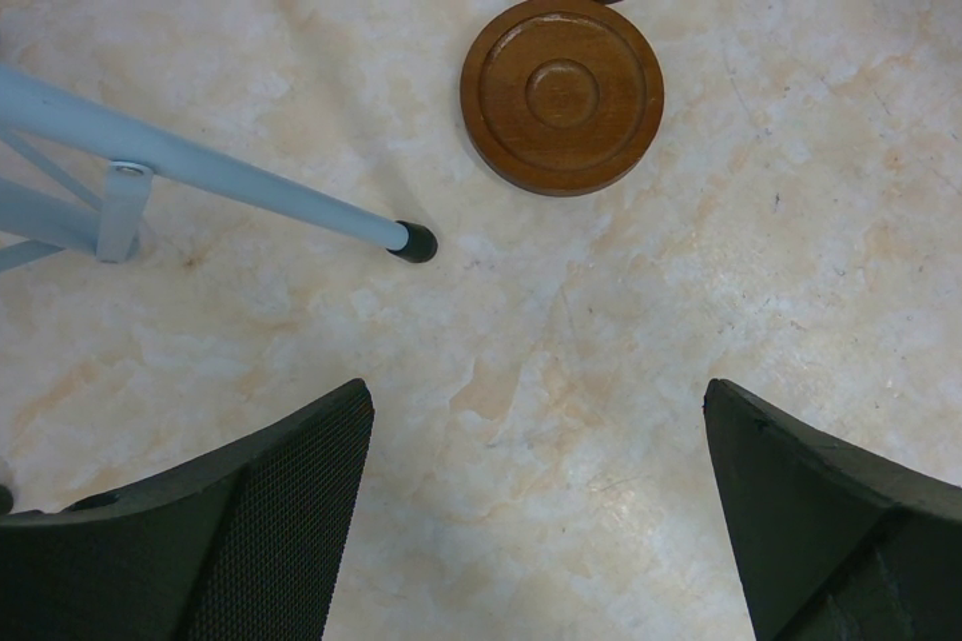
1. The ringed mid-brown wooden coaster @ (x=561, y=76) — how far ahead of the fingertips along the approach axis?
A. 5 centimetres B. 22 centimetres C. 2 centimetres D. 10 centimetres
B. 22 centimetres
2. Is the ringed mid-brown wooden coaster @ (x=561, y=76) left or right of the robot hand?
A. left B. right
B. right
